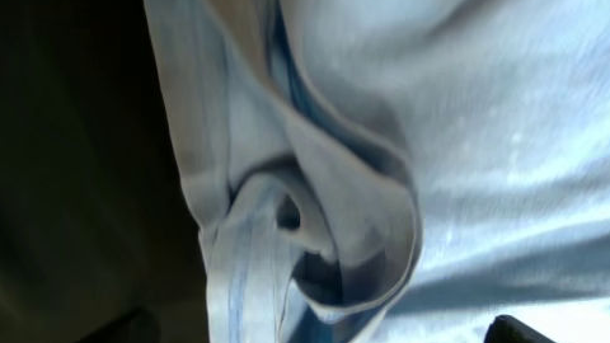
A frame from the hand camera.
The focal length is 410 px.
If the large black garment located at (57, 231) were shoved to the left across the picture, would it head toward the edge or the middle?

The edge.

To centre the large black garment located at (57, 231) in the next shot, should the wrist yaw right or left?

Left.

